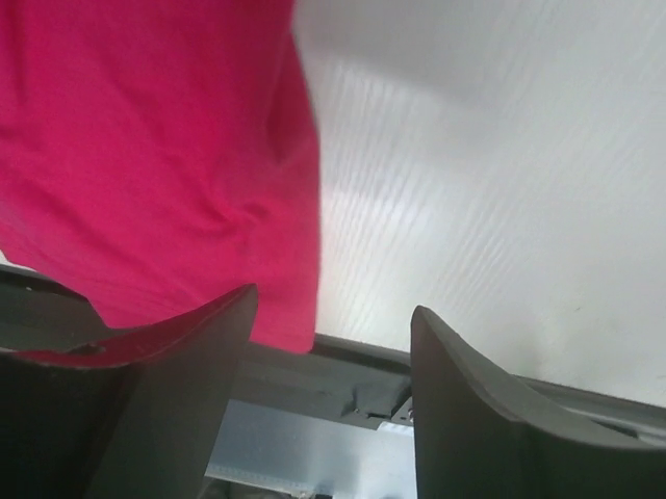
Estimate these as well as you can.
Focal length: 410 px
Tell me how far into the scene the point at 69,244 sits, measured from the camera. 214 mm or so.
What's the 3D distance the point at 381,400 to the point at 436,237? Looks like 205 mm.
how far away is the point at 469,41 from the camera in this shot 133 mm, roughly.
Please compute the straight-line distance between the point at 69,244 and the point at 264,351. About 146 mm, straight-line.
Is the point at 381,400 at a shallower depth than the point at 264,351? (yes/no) no
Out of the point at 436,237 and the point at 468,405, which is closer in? Pretty sure it's the point at 468,405.
